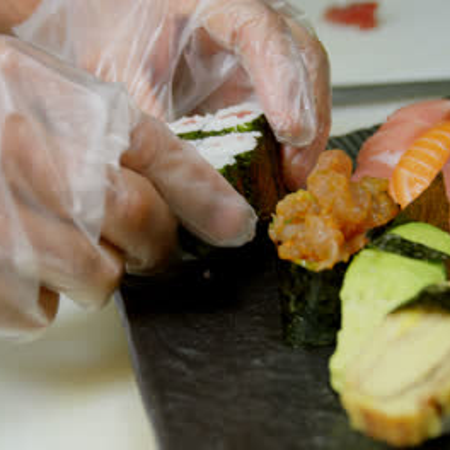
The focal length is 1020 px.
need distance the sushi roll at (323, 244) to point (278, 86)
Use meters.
0.081 m
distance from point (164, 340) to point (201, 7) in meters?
0.146 m
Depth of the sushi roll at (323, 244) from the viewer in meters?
0.335 m
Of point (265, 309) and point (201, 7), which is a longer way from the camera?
point (201, 7)
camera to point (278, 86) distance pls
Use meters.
0.388 m
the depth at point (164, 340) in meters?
0.346 m
